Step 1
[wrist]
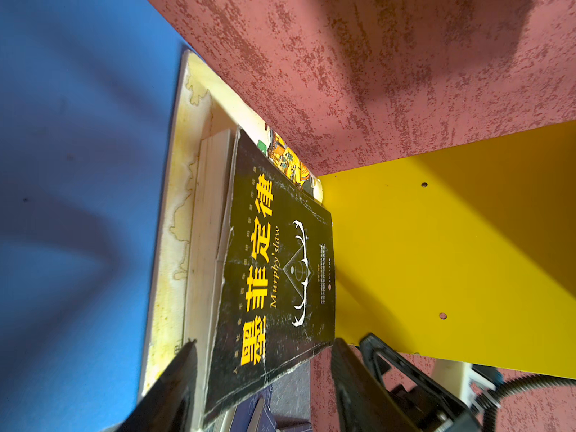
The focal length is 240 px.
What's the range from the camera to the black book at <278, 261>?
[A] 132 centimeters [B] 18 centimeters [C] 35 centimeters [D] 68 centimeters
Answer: B
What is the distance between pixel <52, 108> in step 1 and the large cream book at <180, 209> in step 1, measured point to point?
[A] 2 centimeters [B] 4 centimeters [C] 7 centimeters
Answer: C
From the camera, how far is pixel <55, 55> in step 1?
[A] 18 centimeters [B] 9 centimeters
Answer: B
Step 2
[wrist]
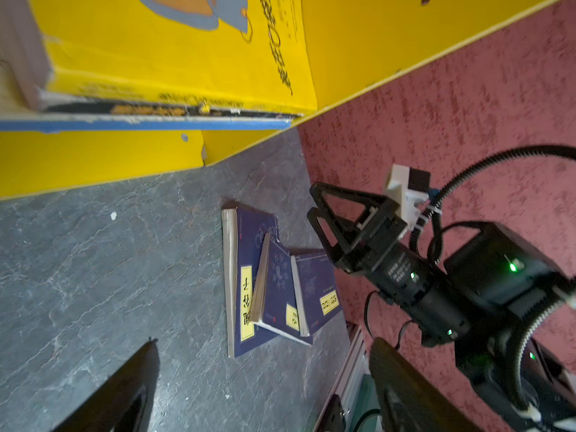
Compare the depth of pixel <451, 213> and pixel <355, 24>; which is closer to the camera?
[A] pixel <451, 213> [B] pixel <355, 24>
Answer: B
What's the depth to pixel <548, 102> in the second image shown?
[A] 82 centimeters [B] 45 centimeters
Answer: B
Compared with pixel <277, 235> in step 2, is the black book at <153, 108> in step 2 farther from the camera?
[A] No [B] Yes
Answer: A
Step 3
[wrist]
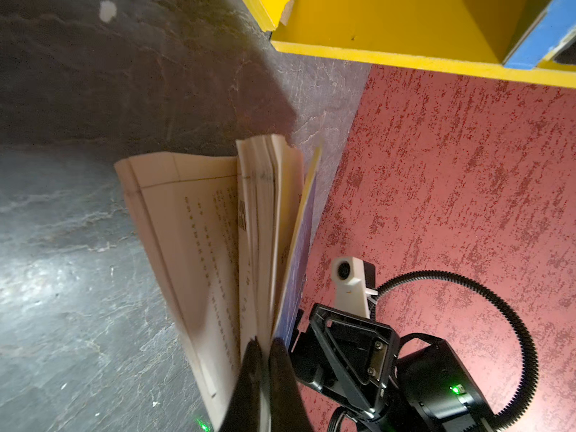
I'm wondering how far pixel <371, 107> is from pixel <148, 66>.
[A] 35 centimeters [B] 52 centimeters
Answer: B
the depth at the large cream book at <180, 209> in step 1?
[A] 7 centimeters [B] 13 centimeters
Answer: B
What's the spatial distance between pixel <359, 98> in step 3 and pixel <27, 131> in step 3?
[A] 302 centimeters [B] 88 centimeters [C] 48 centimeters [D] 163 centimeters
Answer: C
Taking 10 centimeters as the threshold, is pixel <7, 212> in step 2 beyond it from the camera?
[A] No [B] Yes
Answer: B
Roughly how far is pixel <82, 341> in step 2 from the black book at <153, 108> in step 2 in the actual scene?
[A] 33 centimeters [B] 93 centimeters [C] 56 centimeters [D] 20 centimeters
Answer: D
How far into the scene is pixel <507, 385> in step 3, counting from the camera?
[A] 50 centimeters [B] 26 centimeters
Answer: A
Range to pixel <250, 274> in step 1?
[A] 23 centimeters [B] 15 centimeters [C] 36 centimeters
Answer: B
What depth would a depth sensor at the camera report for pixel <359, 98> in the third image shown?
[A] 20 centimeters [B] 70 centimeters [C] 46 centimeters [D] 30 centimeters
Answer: C
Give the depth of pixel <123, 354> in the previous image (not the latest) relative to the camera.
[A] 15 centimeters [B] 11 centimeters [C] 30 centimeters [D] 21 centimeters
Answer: D
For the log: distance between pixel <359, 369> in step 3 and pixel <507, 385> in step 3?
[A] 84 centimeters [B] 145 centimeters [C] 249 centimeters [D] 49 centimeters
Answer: D
